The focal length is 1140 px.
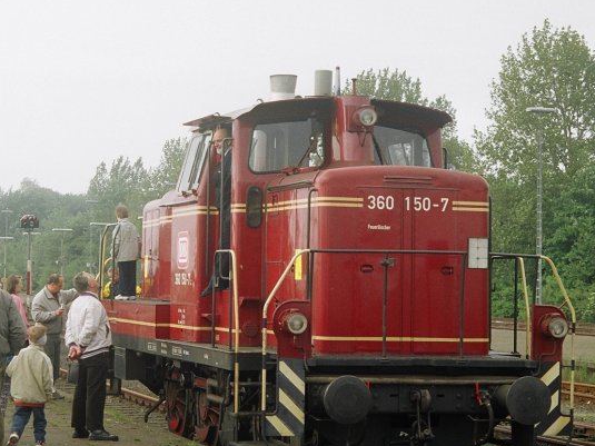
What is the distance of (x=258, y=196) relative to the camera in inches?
429

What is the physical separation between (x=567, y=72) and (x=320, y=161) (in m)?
42.1

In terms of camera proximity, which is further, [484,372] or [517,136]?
[517,136]

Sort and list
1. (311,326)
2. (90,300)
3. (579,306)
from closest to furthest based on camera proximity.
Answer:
(311,326), (90,300), (579,306)

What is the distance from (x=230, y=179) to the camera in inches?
436

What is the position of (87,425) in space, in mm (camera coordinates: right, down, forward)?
(-2131, 2052, 11556)

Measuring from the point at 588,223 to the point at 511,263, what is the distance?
29.0 ft

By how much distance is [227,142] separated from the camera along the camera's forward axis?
36.5 feet

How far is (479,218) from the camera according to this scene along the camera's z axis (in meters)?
10.1

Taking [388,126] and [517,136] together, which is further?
[517,136]

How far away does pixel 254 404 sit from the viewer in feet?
34.9

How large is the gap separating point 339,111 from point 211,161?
5.06 feet

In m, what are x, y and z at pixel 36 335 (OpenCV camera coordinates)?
(-2.67, 1.15, 11.61)

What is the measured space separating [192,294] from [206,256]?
1.59 ft

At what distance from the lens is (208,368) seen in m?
11.4

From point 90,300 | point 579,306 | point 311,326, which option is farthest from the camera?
point 579,306

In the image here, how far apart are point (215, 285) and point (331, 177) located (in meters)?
1.90

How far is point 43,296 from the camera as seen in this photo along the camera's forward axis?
48.6 feet

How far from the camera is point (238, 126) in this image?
10.9 meters

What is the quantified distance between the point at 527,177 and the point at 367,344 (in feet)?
129

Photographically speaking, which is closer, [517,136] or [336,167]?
[336,167]

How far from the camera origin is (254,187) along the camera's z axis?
429 inches

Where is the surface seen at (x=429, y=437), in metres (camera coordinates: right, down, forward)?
(1.08, 1.76, 9.38)
